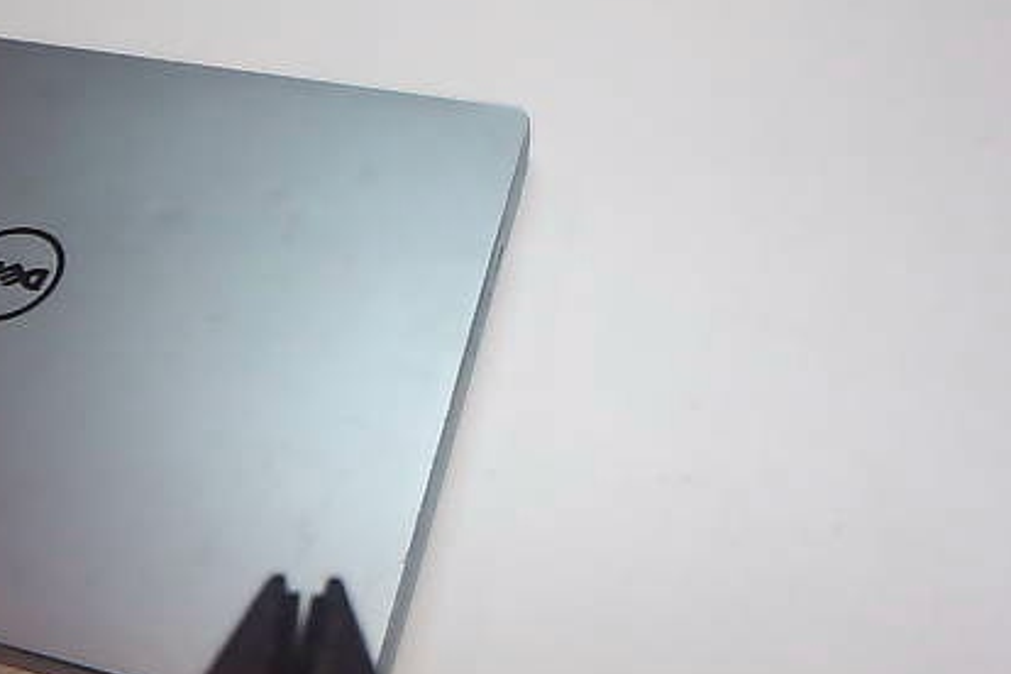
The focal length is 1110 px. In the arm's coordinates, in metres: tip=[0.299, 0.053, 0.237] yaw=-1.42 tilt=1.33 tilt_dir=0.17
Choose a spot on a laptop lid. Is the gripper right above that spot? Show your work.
Laptop lid: pixel (108, 345)
Where the gripper would land: below the image
Offset right in the image ≈ -0.105 m
Offset up in the image ≈ 0.174 m
Image right, in the arm's axes = (cos(yaw), sin(yaw)) = (cos(-1.42), sin(-1.42)) = (0.150, -0.989)
Image up, in the arm's axes = (-sin(yaw), cos(yaw)) = (0.989, 0.150)
Move = offset right · image right + offset up · image up = -0.105 · (0.150, -0.989) + 0.174 · (0.989, 0.150) = (0.156, 0.130) m
Goal = tip + move = (0.299, 0.053) + (0.156, 0.130) = (0.455, 0.183) m
Length of the move = √(0.156² + 0.130²) = 0.203 m
Lined up (within 0.02 m)? 0.203 ≥ 0.02, so no
